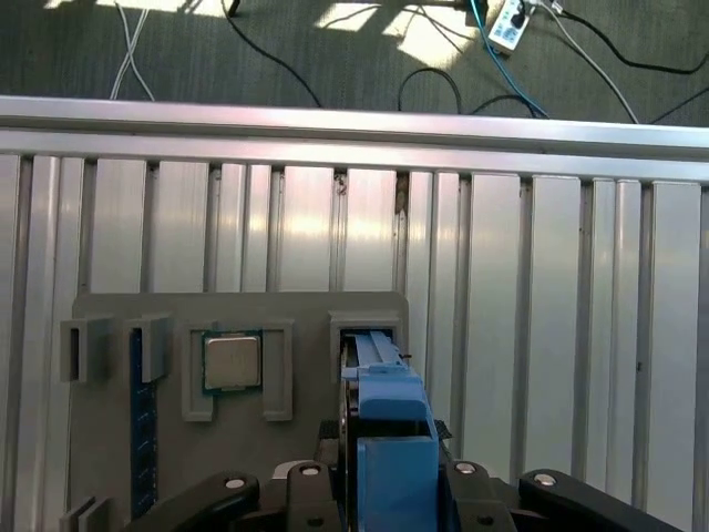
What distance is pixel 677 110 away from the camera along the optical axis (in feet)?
3.795

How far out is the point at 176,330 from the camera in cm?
26.5

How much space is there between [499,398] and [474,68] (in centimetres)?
107.2

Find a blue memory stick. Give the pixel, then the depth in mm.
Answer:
[139, 421], 249 mm

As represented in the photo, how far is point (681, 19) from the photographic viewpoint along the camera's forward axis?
1.161 metres

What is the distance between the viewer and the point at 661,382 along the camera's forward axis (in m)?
0.282

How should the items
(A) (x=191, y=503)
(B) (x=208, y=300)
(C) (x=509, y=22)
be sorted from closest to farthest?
(A) (x=191, y=503) → (B) (x=208, y=300) → (C) (x=509, y=22)

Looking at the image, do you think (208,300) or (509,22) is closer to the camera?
(208,300)

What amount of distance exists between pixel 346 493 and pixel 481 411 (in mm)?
180

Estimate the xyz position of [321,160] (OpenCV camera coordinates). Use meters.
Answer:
(-0.019, -0.071, 0.281)

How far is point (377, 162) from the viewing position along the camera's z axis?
11.10 inches

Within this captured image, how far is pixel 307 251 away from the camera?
280 millimetres

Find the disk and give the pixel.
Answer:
(390,467)

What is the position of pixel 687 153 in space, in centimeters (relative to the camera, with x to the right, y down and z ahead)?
(22.0, -7.7, 28.5)

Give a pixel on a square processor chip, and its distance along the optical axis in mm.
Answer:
(234, 361), 260 mm

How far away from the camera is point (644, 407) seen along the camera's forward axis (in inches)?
11.14

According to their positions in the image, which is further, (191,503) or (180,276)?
(180,276)

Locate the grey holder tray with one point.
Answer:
(300, 311)

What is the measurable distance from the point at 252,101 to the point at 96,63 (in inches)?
16.35

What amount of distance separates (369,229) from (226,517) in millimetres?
204

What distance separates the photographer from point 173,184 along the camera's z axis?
0.918ft
